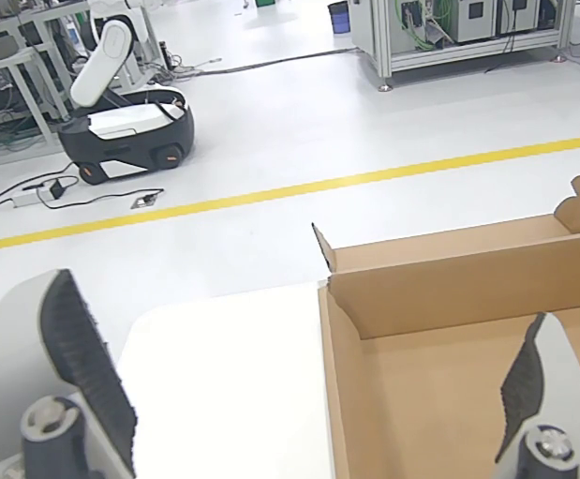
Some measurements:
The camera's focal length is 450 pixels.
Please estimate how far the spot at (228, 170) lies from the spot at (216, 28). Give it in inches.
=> My estimate is 128.3 in.
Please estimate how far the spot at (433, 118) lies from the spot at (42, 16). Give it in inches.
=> My estimate is 104.5 in.
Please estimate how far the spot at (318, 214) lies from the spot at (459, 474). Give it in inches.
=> My estimate is 65.5 in.
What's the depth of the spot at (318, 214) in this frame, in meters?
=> Close to 1.922 m.
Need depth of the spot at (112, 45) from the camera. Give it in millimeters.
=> The camera is 2371 mm from the spot at (112, 45).
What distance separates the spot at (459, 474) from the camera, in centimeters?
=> I'd say 27.9 cm.
